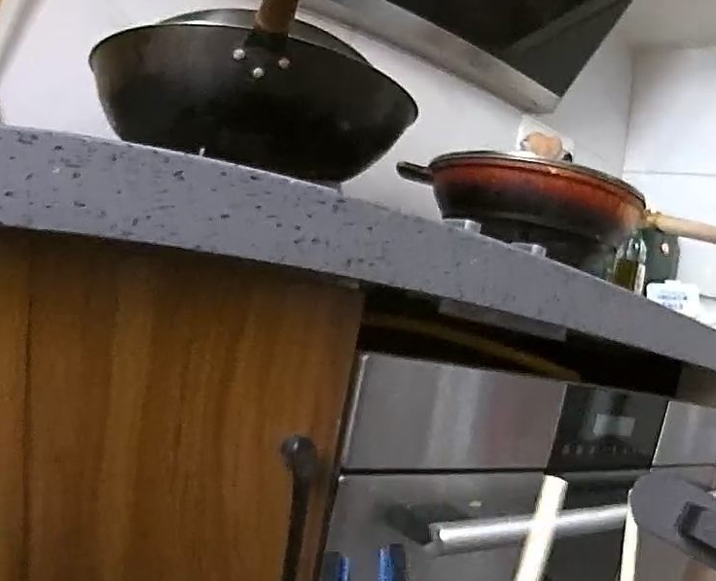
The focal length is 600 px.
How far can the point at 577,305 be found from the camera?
0.414 meters

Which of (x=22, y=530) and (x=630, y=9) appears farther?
(x=630, y=9)

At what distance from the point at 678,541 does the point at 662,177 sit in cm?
134.9

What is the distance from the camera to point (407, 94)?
584mm

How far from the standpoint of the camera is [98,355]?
0.273 metres

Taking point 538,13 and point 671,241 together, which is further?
point 671,241

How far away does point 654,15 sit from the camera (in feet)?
3.903

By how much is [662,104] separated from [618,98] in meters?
0.114

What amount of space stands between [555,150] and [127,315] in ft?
2.445

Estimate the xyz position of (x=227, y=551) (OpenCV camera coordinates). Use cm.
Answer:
(-7.7, 14.8, 31.7)

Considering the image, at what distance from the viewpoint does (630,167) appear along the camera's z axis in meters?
1.366

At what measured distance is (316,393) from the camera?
0.341m

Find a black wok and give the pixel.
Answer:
(255, 91)

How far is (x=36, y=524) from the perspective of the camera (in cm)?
25.7

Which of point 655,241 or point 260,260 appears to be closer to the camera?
point 260,260

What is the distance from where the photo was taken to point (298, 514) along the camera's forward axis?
1.049ft

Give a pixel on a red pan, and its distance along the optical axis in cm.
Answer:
(534,196), 74.0 cm

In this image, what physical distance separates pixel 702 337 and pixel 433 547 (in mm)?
377

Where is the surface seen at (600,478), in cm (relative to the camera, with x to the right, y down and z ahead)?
(23.1, 17.0, 51.3)
